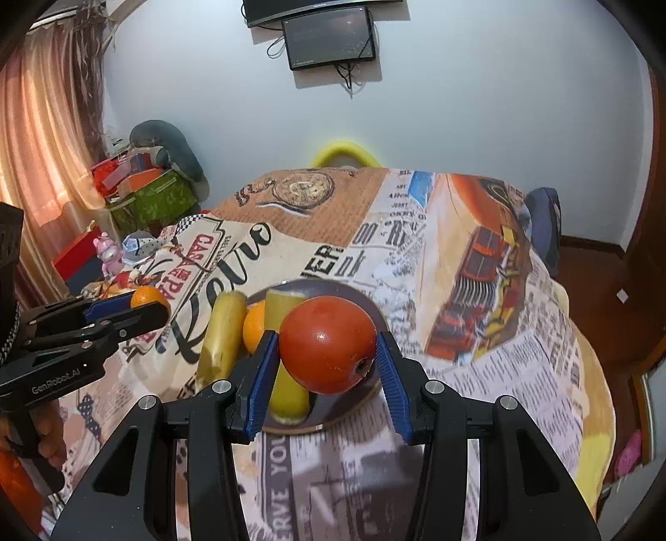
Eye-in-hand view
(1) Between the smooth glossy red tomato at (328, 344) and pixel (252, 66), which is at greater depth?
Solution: Pixel (252, 66).
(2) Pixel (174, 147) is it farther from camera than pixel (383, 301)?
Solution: Yes.
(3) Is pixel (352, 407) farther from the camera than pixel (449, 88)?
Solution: No.
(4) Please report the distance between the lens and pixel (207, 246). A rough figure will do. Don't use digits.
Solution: Forty-five centimetres.
